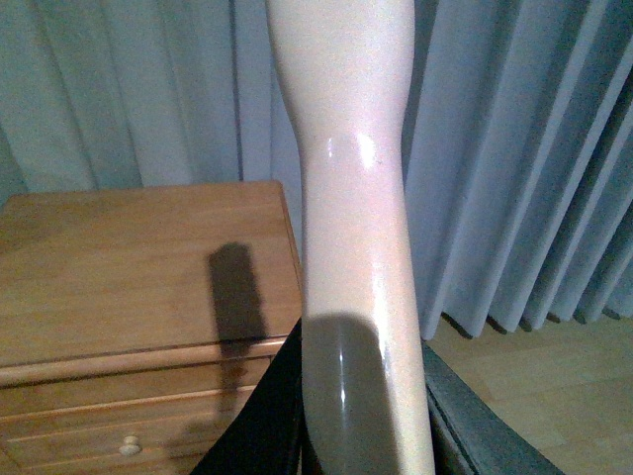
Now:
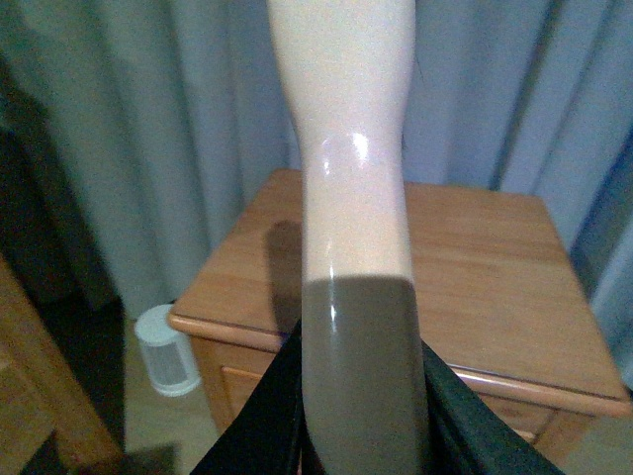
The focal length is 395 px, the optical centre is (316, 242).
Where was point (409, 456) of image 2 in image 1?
on the gripper
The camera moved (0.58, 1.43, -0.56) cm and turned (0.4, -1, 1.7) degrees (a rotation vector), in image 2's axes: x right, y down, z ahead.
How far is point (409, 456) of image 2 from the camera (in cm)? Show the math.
Match in image 1: it moves with the camera, so can't triangulate
Depth by eye ≈ 6.7 cm
